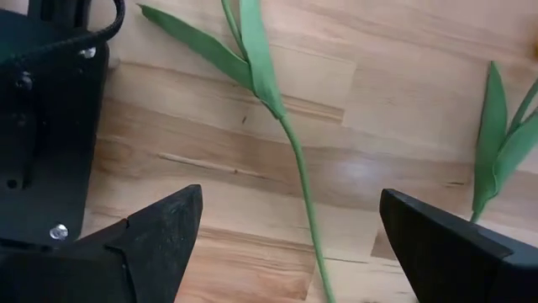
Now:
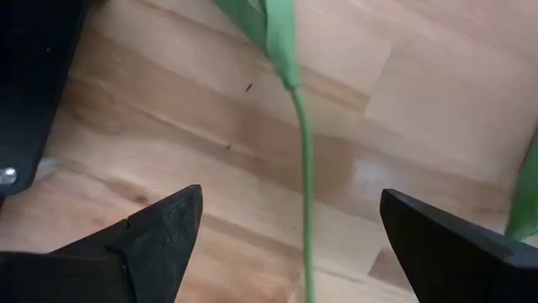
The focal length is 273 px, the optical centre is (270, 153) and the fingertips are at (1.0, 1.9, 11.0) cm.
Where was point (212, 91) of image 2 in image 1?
[213, 128]
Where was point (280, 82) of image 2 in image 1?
[269, 113]
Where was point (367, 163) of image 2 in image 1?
[352, 163]
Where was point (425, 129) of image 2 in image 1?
[394, 127]
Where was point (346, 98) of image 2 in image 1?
[325, 113]
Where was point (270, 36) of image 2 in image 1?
[255, 80]
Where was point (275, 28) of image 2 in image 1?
[258, 73]
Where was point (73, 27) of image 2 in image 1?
[96, 101]
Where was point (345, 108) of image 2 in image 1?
[325, 122]
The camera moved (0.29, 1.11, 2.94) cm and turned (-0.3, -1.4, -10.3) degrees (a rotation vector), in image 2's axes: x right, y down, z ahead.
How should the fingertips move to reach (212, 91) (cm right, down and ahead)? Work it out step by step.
Match in image 1: (213, 128)
Lens distortion: small
With the camera's turn undone = (213, 128) rotated by (0.3, 1.4, 10.3) degrees = (225, 118)
Shift in y = 118 - 91 = 27 px
Pixels from centre = 118 - 153 = -35 px
Depth = (focal length * move down - pixels from centre * move ahead) / shift = (273 * 1.11 - (-35) * 2.94) / 27 = (303.03 - (-102.9)) / 27 = 405.93 / 27 = 15.0 cm
Right of the camera = (x - centre x) * depth / focal length = (212 - 270) * 15.0 / 273 = -3.2 cm
Down from the camera = (y - centre y) * depth / focal length = (91 - 153) * 15.0 / 273 = -3.4 cm
Offset = (right, down, depth) - fingertips = (-3.2, -3.4, 15.0) - (1.0, 1.9, 11.0) = (-4.2, -5.3, 4.0) cm
If I closed now, would that point be between the fingertips? no
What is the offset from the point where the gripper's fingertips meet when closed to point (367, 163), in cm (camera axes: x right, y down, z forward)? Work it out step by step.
Match in image 1: (352, 163)
Lens distortion: small
With the camera's turn undone = (352, 163) rotated by (0.3, 1.4, 10.3) degrees = (356, 177)
Shift in y = 177 - 163 = 14 px
Pixels from centre = 177 - 153 = 24 px
Depth = (focal length * move down - pixels from centre * move ahead) / shift = (273 * 1.11 - 24 * 2.94) / 14 = (303.03 - 70.56) / 14 = 232.47 / 14 = 16.6 cm
Right of the camera = (x - centre x) * depth / focal length = (367 - 270) * 16.6 / 273 = 5.9 cm
Down from the camera = (y - centre y) * depth / focal length = (163 - 153) * 16.6 / 273 = 0.6 cm
Offset = (right, down, depth) - fingertips = (5.9, 0.6, 16.6) - (1.0, 1.9, 11.0) = (4.9, -1.3, 5.6) cm
If I closed now, would that point be between the fingertips? no
